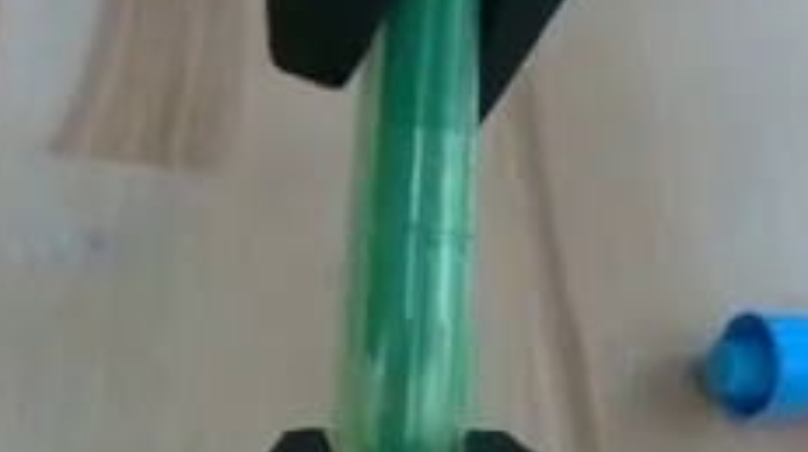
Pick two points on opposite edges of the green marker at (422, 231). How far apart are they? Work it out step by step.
Actual span ≈ 1.1 cm
Edge pixels: (353, 226), (472, 235)
Apparent span = √((472 − 353)² + (235 − 226)²) = 119 px
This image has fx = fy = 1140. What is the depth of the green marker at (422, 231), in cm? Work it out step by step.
Depth = focal length × actual span / apparent span = 1140 × 1.1 / 119 = 10.5 cm
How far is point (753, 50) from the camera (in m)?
0.241
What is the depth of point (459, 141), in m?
0.110
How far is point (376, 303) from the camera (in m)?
0.107
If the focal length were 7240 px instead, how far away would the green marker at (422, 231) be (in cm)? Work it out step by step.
Depth = focal length × actual span / apparent span = 7240 × 1.1 / 119 = 66.9 cm
